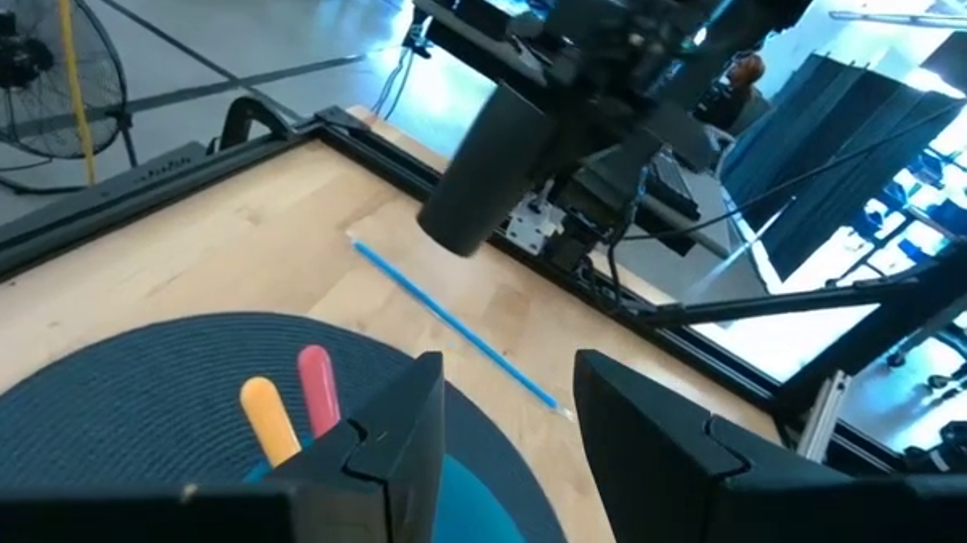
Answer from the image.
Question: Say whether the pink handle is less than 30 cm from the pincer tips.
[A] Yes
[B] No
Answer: [A]

